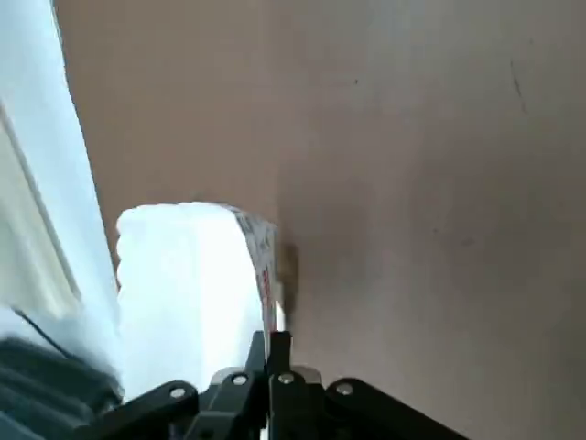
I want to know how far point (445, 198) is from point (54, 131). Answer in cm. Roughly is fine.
42 cm

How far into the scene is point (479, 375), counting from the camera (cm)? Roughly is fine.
32 cm

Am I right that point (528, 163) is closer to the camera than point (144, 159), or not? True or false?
True

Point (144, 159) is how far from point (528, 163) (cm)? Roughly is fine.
34 cm

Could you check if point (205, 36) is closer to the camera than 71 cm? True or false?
True

